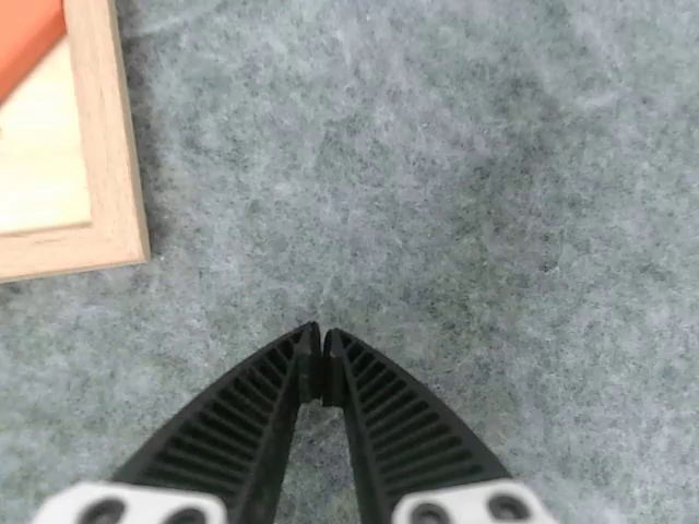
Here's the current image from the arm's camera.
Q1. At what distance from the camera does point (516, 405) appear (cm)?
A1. ~14.7 centimeters

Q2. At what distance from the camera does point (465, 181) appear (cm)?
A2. ~14.8 centimeters

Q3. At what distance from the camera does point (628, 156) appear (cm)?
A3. ~15.8 centimeters

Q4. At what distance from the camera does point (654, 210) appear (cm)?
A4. ~15.8 centimeters

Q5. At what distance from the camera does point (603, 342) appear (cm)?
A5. ~15.2 centimeters

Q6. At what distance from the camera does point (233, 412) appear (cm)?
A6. ~9.6 centimeters

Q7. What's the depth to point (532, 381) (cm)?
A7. ~14.8 centimeters

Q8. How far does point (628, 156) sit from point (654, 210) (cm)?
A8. ~1.9 centimeters

